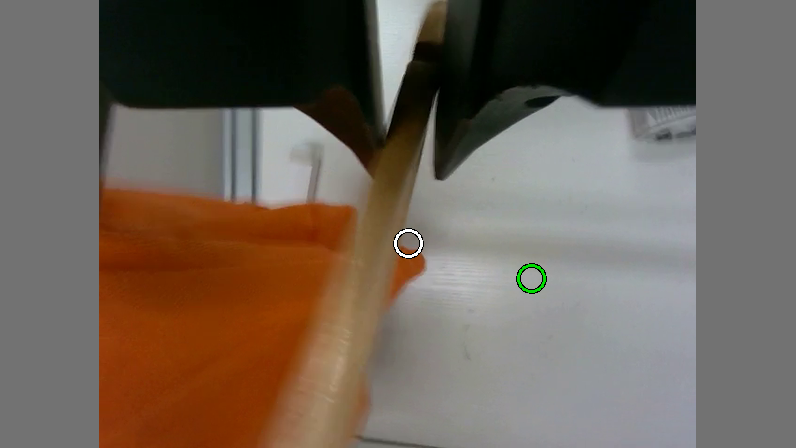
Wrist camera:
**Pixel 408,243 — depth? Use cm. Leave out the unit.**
43.6

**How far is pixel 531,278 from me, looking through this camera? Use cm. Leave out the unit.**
41.5

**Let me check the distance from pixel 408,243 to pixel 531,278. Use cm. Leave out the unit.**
14.5

